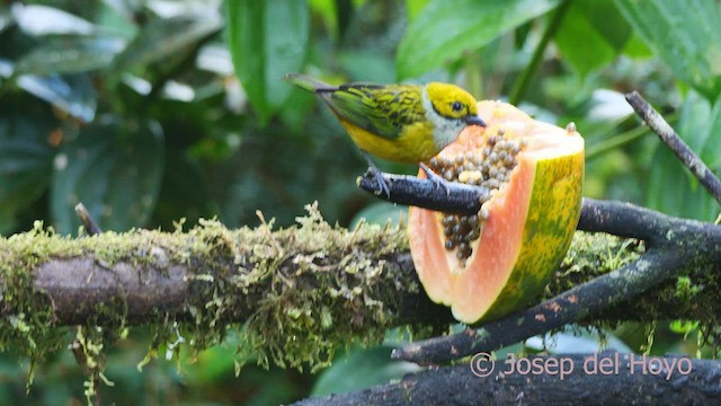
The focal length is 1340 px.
narrower than 0.05 m, the halved papaya? -> No.
How long is the yellow bird please? [m] Tell me briefly. -> My estimate is 0.137 m.
I need the actual distance from the yellow bird at x=395, y=116 to the halved papaya at x=505, y=215, not the on-screen one. [m] Tell me briefly. -> Somewhere around 0.157 m.
